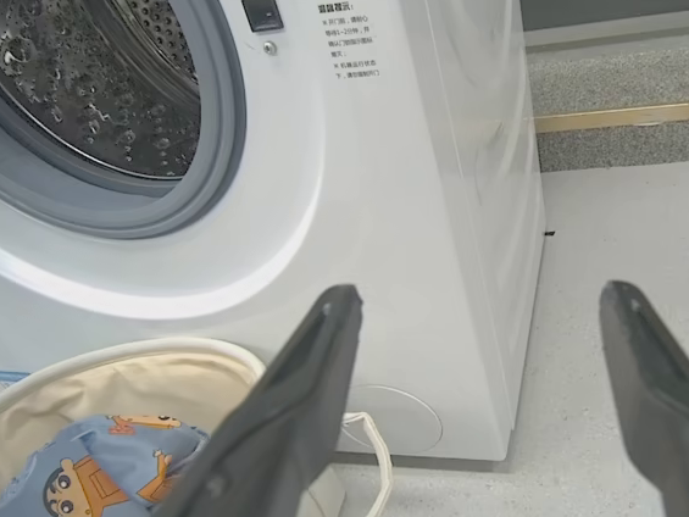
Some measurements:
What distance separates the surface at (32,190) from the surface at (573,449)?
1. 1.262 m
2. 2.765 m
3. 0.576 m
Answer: 3
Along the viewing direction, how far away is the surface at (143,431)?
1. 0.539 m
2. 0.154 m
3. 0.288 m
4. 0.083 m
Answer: 1
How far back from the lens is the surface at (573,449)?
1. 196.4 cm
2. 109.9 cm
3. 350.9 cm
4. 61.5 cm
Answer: 4
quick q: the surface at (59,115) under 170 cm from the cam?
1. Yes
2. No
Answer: 1
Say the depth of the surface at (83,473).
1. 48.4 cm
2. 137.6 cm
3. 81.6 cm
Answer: 1
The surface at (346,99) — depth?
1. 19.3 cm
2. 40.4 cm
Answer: 2
